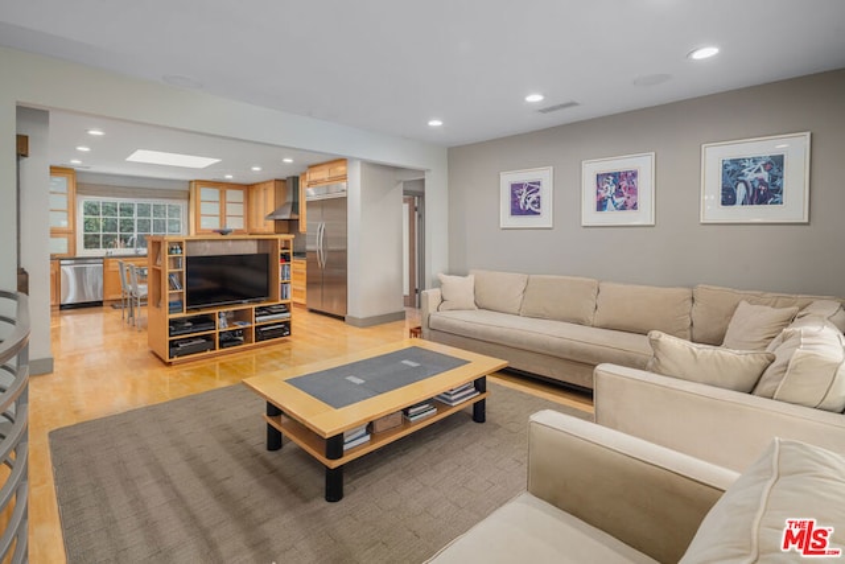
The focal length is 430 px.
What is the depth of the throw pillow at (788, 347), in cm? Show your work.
Edges: (820, 317), (753, 394)
Actual span ≈ 41.0 cm
Span in the image = √((820 - 753)² + (394 - 317)²) = 102 px
Distance = focal length · actual span / span in the image = 430 · 41.0 / 102 = 172.8 cm
